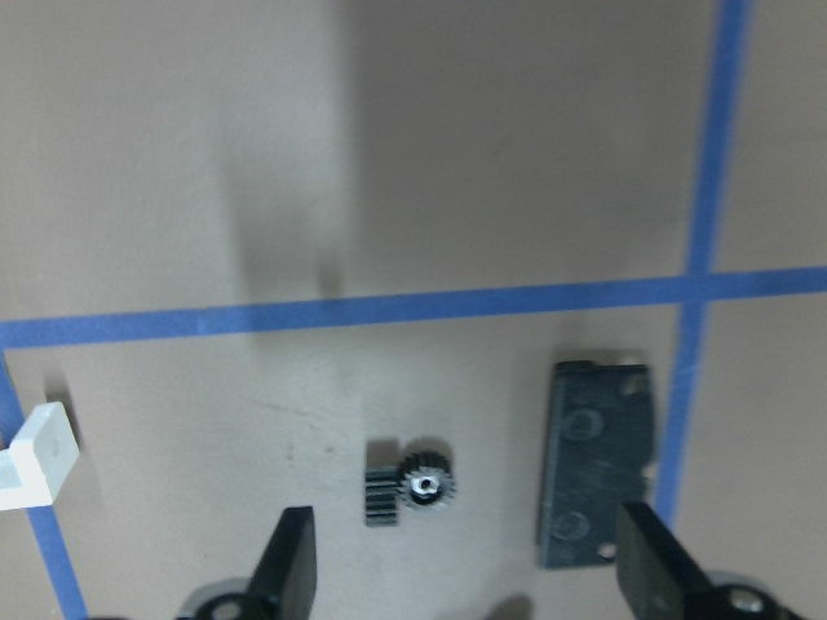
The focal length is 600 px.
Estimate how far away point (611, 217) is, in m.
0.200
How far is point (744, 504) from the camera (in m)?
0.249
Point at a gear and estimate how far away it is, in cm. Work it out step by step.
Pixel: (427, 481)
Opposite edges: (427, 451), (427, 508)
Size in pixels = 508 − 451 = 57 px
Actual size ≈ 2.2 cm
Depth = focal length × actual size / size in pixels = 600 × 2.2 / 57 = 23.2 cm
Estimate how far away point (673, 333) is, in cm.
21.7
